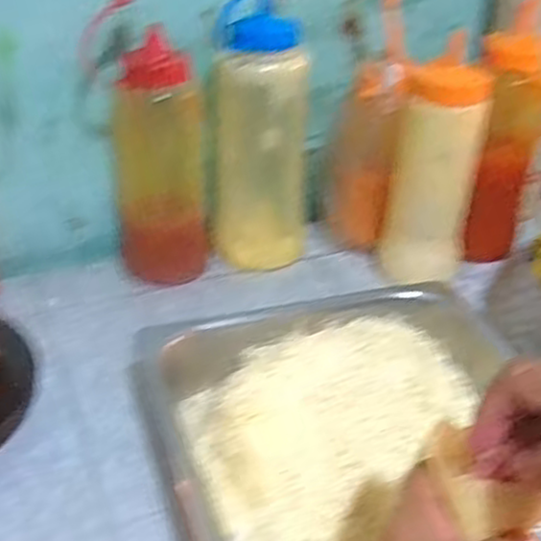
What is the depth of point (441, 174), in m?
0.628
